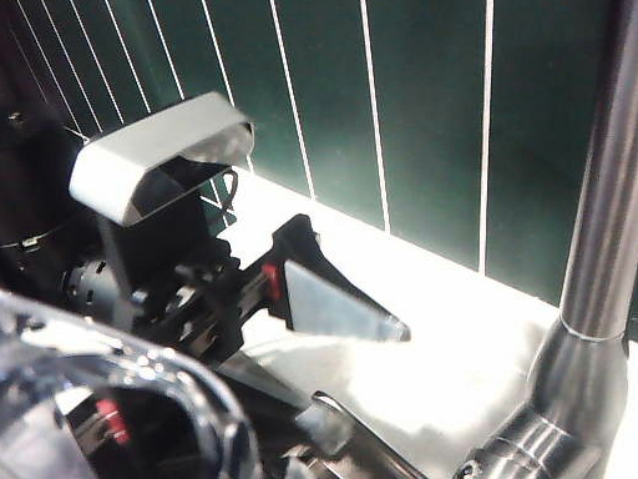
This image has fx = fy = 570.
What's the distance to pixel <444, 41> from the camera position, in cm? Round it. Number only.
29

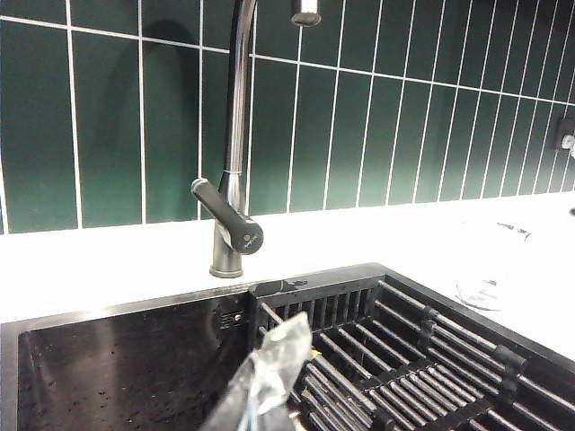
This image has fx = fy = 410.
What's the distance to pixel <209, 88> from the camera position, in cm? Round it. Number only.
56

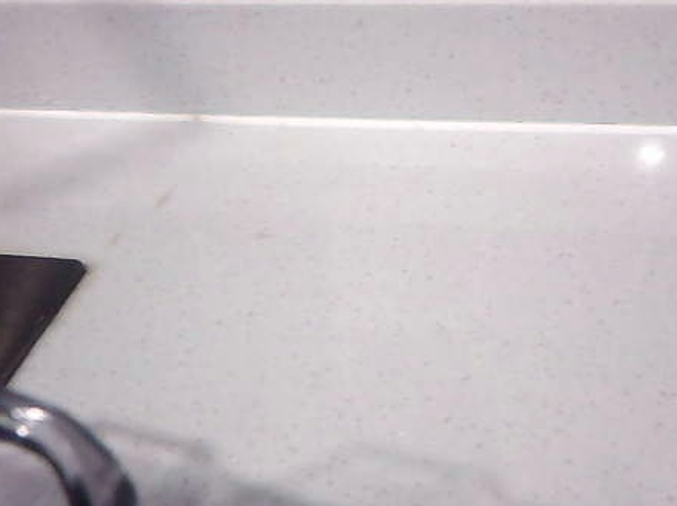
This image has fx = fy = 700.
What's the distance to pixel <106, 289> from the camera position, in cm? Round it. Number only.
23

